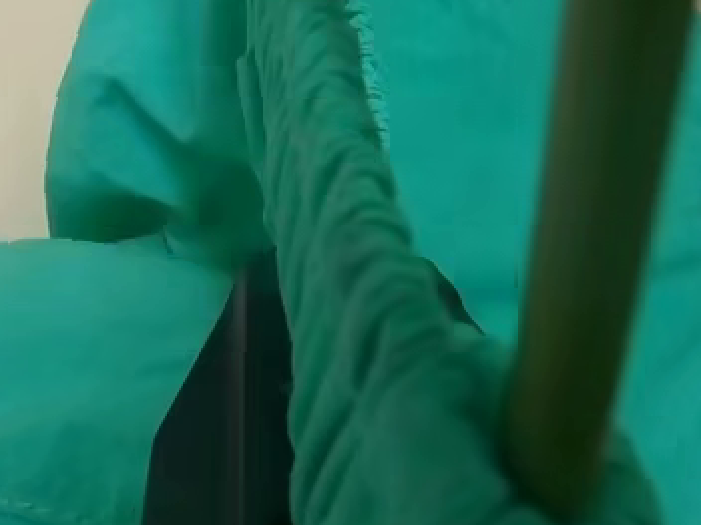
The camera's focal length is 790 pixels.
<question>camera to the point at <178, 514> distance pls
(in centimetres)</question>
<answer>6.3 centimetres</answer>
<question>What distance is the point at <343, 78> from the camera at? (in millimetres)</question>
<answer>74 millimetres</answer>
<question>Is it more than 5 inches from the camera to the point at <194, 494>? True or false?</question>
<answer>false</answer>
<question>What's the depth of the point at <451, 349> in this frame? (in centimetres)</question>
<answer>6.4 centimetres</answer>
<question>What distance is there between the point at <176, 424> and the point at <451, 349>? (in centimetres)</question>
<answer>2.5 centimetres</answer>
